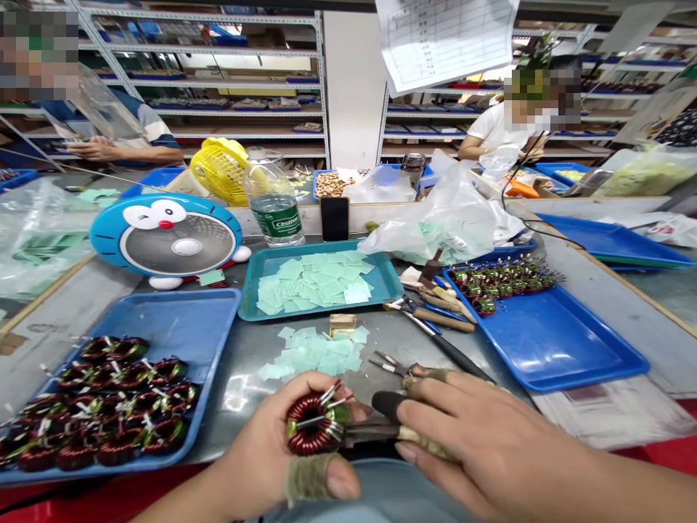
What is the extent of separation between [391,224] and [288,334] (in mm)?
348

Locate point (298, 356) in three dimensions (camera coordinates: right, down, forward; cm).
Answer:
(-8.8, 22.3, 41.5)

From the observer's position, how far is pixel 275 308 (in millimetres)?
490

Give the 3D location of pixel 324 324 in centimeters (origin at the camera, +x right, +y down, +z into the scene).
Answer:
(-4.8, 16.9, 46.8)

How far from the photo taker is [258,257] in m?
0.59

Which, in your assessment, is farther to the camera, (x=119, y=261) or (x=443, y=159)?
(x=443, y=159)

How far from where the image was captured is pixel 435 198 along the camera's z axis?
401mm

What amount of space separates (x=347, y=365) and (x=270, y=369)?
13.1 centimetres

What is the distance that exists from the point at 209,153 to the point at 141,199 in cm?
33.3

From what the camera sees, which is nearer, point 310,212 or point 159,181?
point 310,212

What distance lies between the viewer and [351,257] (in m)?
0.60

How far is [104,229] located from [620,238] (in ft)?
4.38

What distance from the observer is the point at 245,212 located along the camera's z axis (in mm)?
635

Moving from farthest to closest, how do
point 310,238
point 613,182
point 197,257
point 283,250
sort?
1. point 613,182
2. point 310,238
3. point 283,250
4. point 197,257

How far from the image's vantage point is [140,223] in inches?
15.82

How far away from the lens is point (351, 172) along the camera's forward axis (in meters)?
0.96

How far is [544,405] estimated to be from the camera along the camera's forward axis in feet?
1.21

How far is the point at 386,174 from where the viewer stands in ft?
2.02

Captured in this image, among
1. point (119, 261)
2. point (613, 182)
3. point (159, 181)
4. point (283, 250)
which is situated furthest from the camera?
point (159, 181)

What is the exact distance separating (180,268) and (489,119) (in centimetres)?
148.5

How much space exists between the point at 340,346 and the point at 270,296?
8.07 inches

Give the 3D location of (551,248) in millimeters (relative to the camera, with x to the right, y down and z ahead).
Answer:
(505, -43, 554)

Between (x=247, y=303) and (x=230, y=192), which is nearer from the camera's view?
(x=247, y=303)
